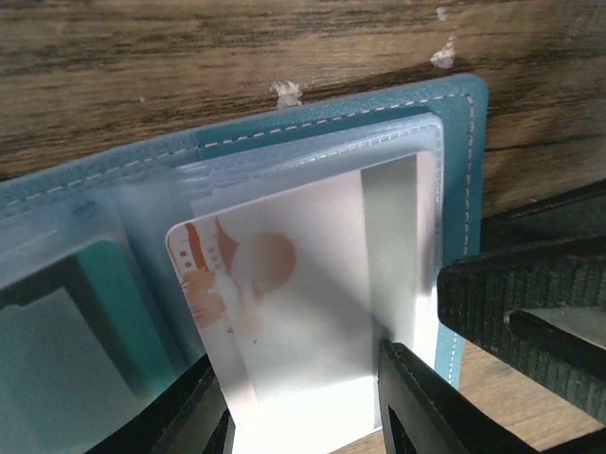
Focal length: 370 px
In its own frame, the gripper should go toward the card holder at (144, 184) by 3.0 centimeters left and 5.1 centimeters up.
